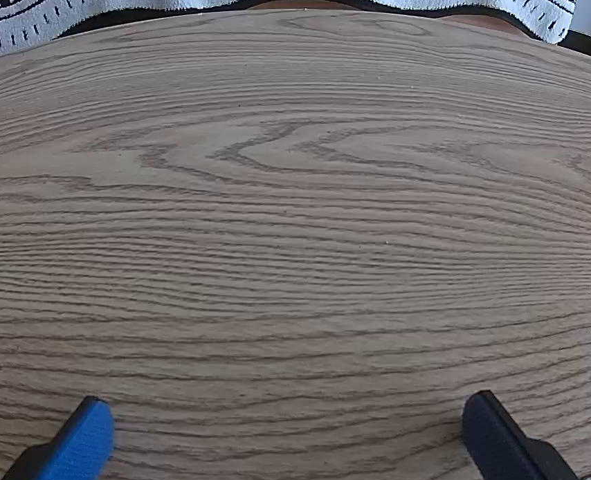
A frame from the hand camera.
Q: is the point at (232, 465) behind the point at (327, 316) depth-wise
A: No
Q: Taking the point at (341, 452) as the reference, how far behind it is the point at (386, 36) in depth? Answer in a sentence.
A: The extra depth of the point at (386, 36) over the point at (341, 452) is 186 mm.
Q: I want to know how far the point at (34, 180) is from the camera. Answer in a sentence.
A: The point at (34, 180) lies at roughly 183 mm from the camera.
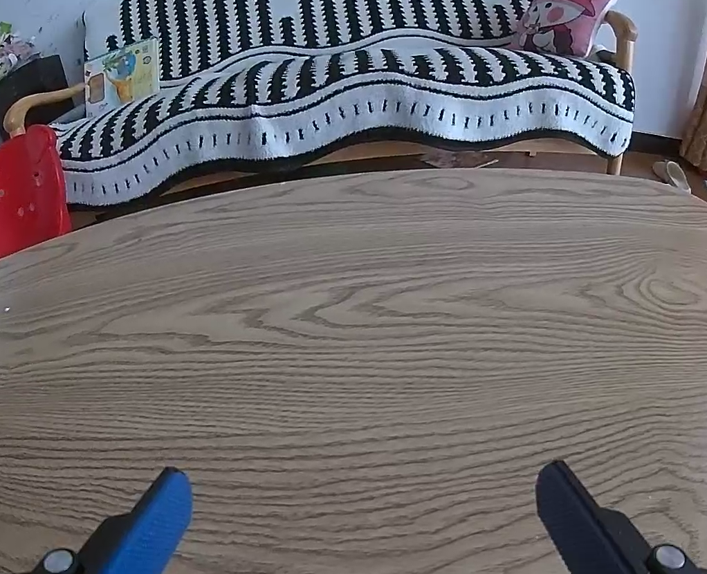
Q: is the point at (574, 104) behind the point at (277, 5) depth-wise
A: No
Q: Taking the point at (230, 354) as the reference, how far behind it is the point at (351, 95) in depth? Answer in a sentence.
A: The extra depth of the point at (351, 95) over the point at (230, 354) is 596 mm.
Q: I want to know how far the point at (100, 227) is from the camera. Answer in a sentence.
A: The point at (100, 227) lies at roughly 437 mm from the camera.
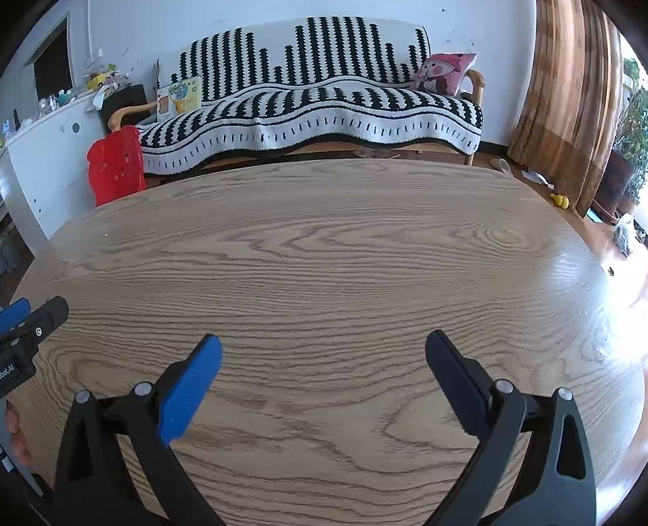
Q: is the point at (260, 202) behind the point at (319, 448) depth-wise
A: Yes
Q: Taking the point at (429, 457) as the reference, how far behind it is the point at (500, 357) in depth? Answer in a sentence.
A: The extra depth of the point at (500, 357) over the point at (429, 457) is 41 mm.
Q: I want to know how far the point at (445, 100) is from the camera. Answer in a sentence.
A: The point at (445, 100) lies at roughly 765 mm from the camera.
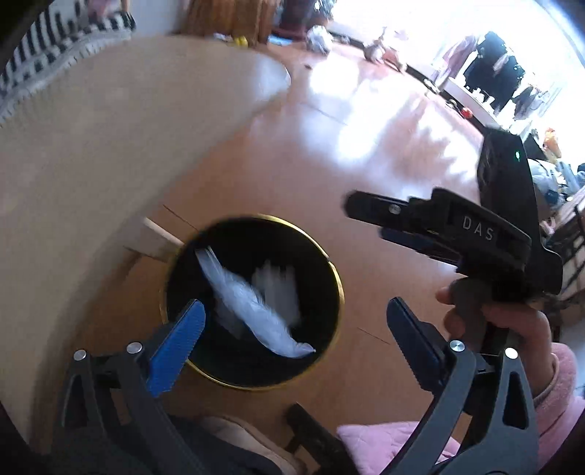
Q: is the point at (314, 110) behind the point at (308, 411) depth-wise
A: Yes
Q: Taking the point at (106, 178) as the reference, how far behind it is the point at (350, 110) in depth? Answer in a sentence.
A: The extra depth of the point at (350, 110) over the point at (106, 178) is 1015 mm.
Q: I want to know how far the point at (140, 151) is from the camera. Answer in a sentence.
A: The point at (140, 151) lies at roughly 109 mm from the camera.
